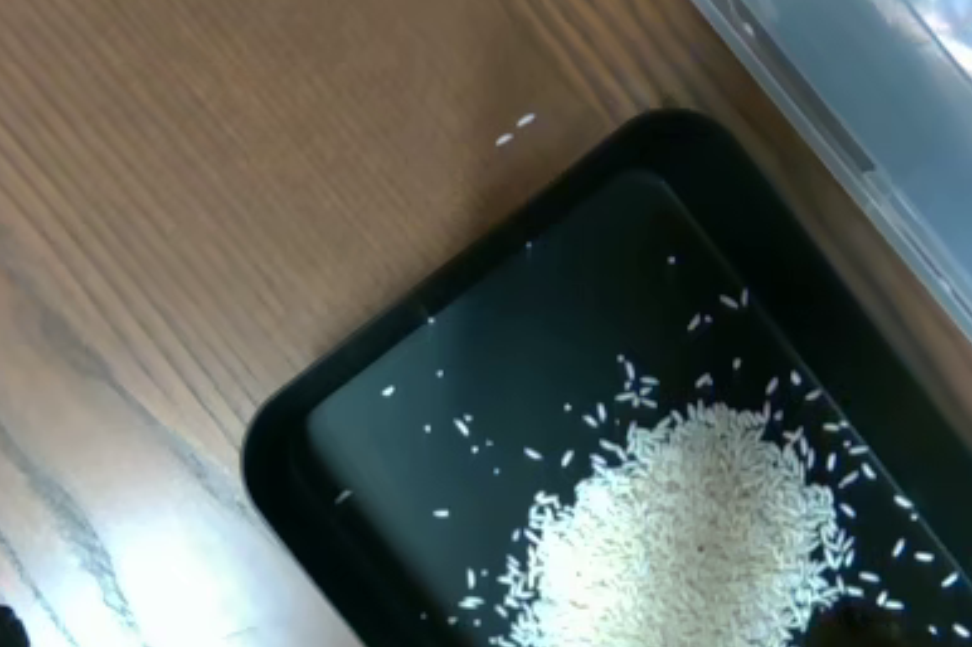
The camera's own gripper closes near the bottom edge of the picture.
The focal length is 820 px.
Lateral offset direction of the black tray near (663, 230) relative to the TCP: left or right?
right
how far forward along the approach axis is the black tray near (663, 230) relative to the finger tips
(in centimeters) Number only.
21.0
